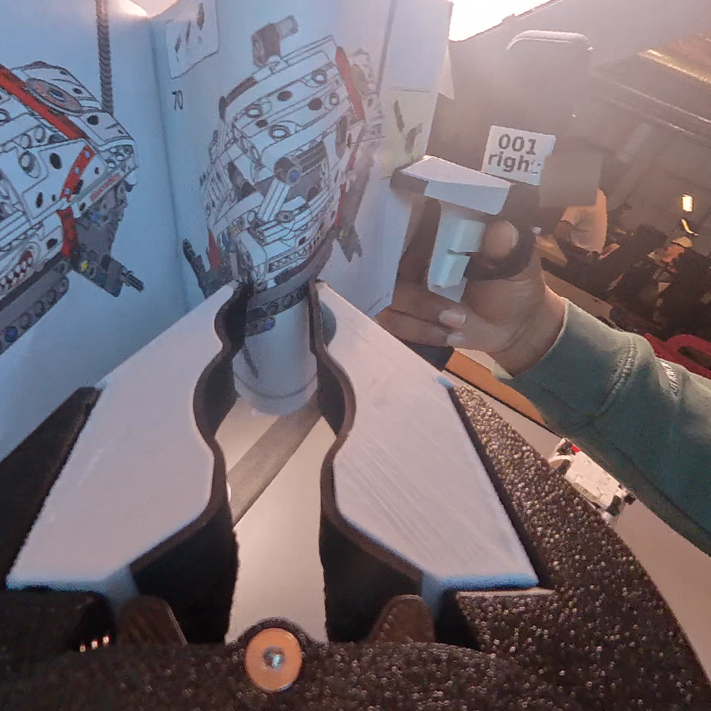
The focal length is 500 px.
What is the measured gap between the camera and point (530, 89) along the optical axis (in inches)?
12.02

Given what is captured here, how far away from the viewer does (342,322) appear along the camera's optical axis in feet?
0.38

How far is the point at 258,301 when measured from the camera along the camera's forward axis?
0.438 feet

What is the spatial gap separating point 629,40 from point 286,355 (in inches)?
21.62

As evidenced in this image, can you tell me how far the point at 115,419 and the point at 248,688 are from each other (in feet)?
0.17

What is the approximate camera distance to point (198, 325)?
0.358 ft

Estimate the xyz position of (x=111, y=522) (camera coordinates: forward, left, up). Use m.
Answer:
(0.067, 0.035, -0.023)

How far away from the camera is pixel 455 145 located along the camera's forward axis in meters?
0.37

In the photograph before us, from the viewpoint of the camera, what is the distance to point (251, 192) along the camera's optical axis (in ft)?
0.41

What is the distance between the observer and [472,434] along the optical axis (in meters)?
0.09

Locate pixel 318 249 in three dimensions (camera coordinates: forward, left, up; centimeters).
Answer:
(13.4, 1.1, 2.9)

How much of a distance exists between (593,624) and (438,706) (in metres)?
0.02

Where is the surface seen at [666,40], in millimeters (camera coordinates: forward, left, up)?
(492, -275, 288)

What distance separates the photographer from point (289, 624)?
306 millimetres

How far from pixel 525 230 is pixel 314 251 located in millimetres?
164

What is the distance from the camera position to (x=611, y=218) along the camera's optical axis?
16.169ft
